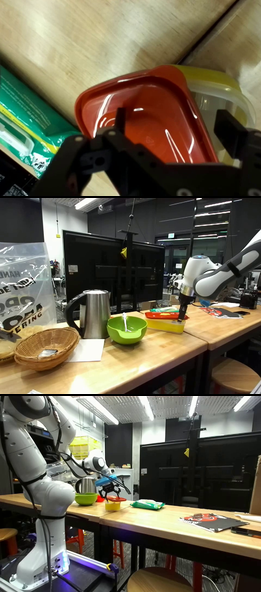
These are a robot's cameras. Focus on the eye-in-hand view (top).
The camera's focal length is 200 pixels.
Question: In this image, which is closer: pixel (220, 167) or the lid seen at (148, 116)?
Answer: Pixel (220, 167).

Question: In this image, which is closer: pixel (167, 170) or pixel (112, 153)?
Answer: Pixel (167, 170).

Question: In this image, which is closer: pixel (223, 184) or pixel (100, 51)?
Answer: Pixel (223, 184).

Question: What's the camera's distance to pixel (87, 40) in millimetres?
Answer: Approx. 243 mm.

Question: Estimate how far from the lens pixel (90, 30) is. Answer in millimetres.
Answer: Approx. 235 mm.

